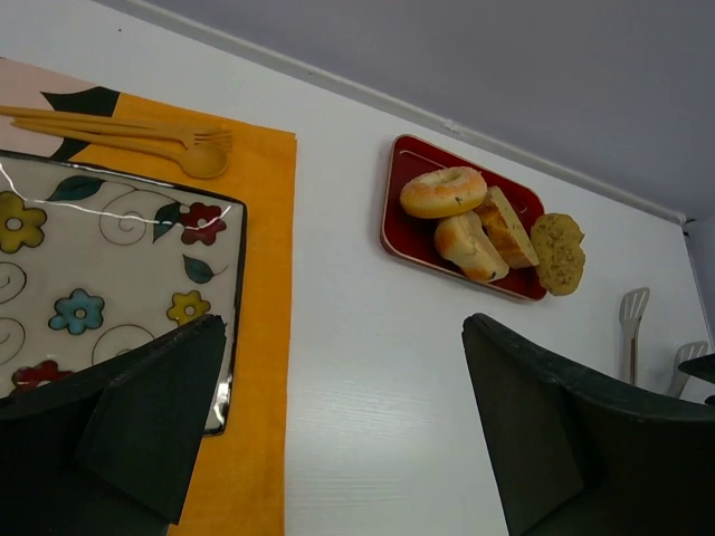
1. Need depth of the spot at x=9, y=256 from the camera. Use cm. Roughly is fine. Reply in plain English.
Relative to the camera, the spot at x=9, y=256 sits at a depth of 32 cm.
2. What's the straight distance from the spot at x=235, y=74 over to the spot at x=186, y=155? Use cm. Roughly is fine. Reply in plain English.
Going straight from the spot at x=235, y=74 to the spot at x=186, y=155 covers 13 cm.
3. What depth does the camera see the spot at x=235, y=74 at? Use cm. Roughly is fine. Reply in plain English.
The distance between the lens and the spot at x=235, y=74 is 47 cm.
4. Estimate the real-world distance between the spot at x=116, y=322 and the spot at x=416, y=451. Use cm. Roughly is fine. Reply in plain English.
The estimated distance from the spot at x=416, y=451 to the spot at x=116, y=322 is 29 cm.
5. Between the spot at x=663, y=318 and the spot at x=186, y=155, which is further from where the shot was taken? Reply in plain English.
Seen from the camera, of the spot at x=186, y=155 and the spot at x=663, y=318 the further one is the spot at x=663, y=318.
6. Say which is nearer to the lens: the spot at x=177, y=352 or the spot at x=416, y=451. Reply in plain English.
For the spot at x=177, y=352 versus the spot at x=416, y=451, closer to the camera is the spot at x=177, y=352.
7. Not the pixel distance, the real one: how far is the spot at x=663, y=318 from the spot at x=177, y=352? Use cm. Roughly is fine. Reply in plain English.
The straight-line distance between the spot at x=663, y=318 and the spot at x=177, y=352 is 76 cm.
